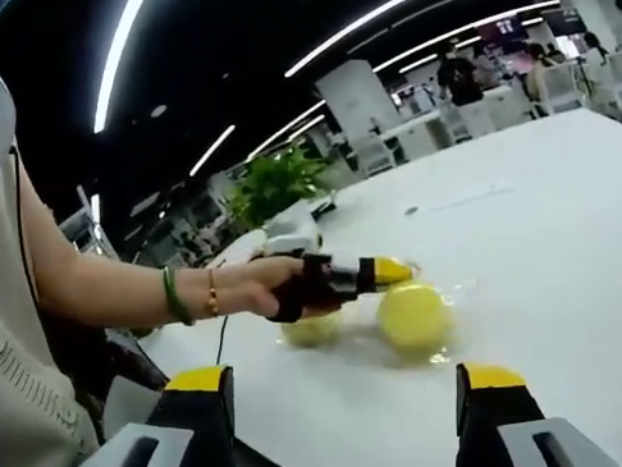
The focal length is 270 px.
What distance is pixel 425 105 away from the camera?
4.906 meters

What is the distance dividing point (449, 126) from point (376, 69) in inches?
136.21

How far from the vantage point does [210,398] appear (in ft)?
0.263

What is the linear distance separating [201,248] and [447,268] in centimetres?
572.3

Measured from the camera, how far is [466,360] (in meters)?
0.214

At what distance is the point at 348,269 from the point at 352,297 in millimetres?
43

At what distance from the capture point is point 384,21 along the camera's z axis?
379.4 centimetres

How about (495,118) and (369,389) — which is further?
(495,118)

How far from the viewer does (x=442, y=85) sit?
2342 millimetres

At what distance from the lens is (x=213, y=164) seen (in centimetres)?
554.2

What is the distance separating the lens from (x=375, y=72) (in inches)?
203.42

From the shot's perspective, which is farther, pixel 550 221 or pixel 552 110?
pixel 552 110

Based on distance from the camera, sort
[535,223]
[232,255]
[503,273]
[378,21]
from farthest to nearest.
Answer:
1. [378,21]
2. [232,255]
3. [535,223]
4. [503,273]

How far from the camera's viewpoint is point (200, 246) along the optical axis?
5.466 m

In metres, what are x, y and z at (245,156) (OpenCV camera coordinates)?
(-1.470, -1.687, 5.682)

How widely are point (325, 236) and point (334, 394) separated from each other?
0.605m

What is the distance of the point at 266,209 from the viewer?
35.58 inches

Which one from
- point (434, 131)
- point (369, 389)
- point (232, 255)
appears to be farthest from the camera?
point (434, 131)

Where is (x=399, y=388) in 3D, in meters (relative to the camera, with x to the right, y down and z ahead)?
(0.089, 0.161, 0.236)

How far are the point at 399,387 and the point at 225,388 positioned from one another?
21.7 centimetres

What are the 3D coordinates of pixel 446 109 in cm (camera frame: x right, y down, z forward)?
(146.3, -143.3, 254.0)

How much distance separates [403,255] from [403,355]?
233 millimetres

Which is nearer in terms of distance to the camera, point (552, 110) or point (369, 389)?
point (369, 389)
